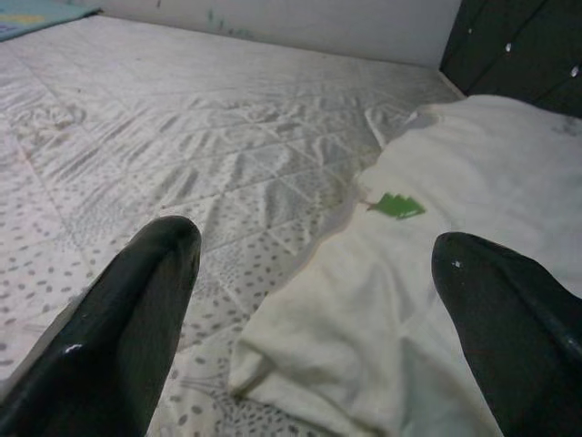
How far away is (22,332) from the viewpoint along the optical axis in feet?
1.04

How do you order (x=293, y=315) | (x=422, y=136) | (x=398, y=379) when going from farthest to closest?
(x=422, y=136), (x=293, y=315), (x=398, y=379)

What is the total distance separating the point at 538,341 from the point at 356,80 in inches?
44.10

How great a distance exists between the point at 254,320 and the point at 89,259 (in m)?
0.20

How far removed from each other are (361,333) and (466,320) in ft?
0.56

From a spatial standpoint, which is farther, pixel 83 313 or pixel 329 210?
pixel 329 210

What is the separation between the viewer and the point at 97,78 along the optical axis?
0.82 m

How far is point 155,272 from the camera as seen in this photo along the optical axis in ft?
0.24

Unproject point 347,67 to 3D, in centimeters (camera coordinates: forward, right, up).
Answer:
(119.3, 17.4, 48.7)

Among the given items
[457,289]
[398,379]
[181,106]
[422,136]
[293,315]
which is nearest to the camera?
[457,289]

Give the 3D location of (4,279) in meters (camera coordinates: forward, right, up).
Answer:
(0.357, -0.281, -0.059)

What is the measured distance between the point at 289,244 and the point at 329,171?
211mm

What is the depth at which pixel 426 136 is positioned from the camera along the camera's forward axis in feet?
1.38

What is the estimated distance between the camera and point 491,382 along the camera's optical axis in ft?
0.26

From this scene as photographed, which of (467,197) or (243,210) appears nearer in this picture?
(467,197)

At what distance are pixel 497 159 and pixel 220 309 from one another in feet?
1.00

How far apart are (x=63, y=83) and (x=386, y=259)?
809 mm

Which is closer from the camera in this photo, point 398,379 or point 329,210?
point 398,379

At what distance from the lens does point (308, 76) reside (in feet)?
3.44

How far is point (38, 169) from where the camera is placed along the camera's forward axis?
51.1cm

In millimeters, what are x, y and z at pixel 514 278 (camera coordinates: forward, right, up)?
(72, 43, -12)

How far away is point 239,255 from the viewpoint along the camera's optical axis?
429mm

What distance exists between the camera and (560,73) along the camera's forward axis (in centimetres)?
70.9
